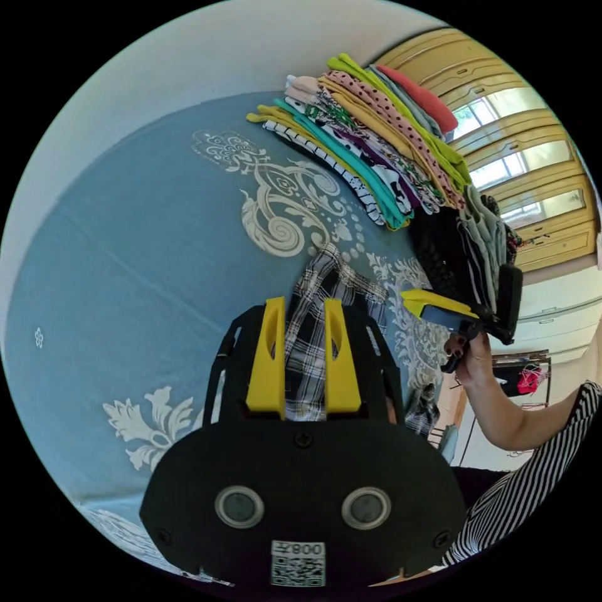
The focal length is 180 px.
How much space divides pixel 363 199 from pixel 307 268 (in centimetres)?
23.4

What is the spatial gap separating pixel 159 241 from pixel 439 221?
1.906 feet

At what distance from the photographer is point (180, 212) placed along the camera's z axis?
166 mm

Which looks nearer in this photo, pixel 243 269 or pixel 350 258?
pixel 243 269

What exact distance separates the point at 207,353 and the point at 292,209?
231 mm

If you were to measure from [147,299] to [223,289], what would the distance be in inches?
3.41

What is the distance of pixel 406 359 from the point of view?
13.19 inches

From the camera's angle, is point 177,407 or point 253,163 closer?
point 177,407

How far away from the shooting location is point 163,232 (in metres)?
0.154

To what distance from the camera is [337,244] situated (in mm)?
279

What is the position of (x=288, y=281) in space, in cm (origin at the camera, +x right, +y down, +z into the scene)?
(-1.9, -3.2, 22.5)

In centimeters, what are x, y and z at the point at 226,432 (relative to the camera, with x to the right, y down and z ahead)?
(-2.6, 4.2, 4.7)

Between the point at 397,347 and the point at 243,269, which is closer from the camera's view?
the point at 243,269

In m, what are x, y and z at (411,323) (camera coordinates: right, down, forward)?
(0.249, 0.039, 0.360)

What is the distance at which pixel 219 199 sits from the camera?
0.629 feet

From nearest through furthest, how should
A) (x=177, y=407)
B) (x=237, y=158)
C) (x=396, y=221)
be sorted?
(x=177, y=407) < (x=237, y=158) < (x=396, y=221)

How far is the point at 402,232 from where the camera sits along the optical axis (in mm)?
412

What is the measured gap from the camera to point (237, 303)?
0.625ft

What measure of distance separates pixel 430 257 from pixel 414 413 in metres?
0.399

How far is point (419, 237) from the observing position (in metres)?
0.401

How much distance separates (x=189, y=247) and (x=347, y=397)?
209 millimetres

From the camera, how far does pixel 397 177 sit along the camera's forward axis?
9.41 inches

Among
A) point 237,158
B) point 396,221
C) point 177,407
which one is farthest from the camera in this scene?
point 396,221
